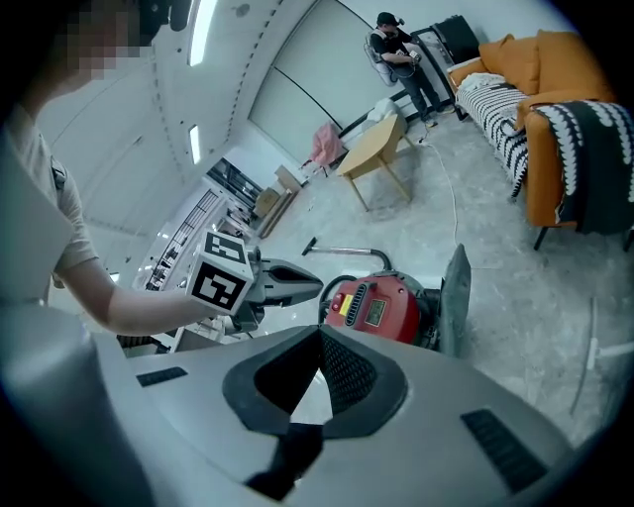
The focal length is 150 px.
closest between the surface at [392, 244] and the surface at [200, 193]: surface at [392, 244]
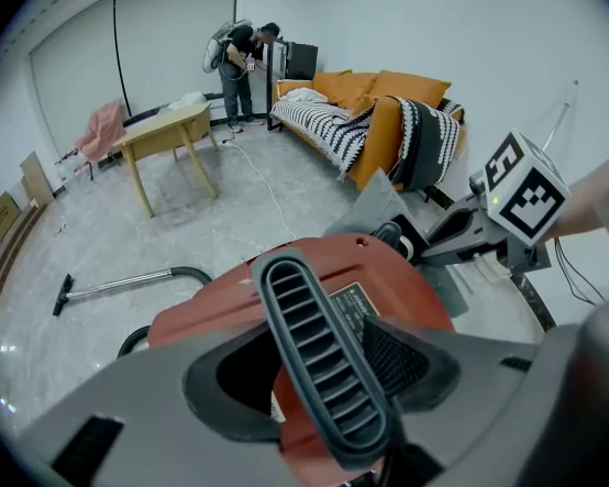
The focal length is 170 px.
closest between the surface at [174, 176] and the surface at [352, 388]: surface at [352, 388]
